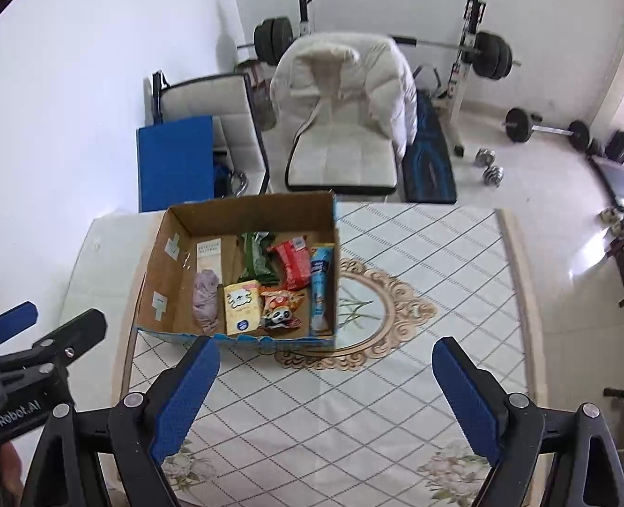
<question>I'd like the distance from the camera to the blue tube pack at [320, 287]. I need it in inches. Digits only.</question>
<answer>19</answer>
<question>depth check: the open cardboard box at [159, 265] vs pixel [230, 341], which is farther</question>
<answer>open cardboard box at [159, 265]</answer>
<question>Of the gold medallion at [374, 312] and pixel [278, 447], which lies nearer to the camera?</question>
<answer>pixel [278, 447]</answer>
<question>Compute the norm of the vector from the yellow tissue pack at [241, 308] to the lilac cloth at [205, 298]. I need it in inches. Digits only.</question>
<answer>3</answer>
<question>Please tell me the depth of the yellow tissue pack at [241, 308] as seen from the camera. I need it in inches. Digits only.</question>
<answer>19</answer>
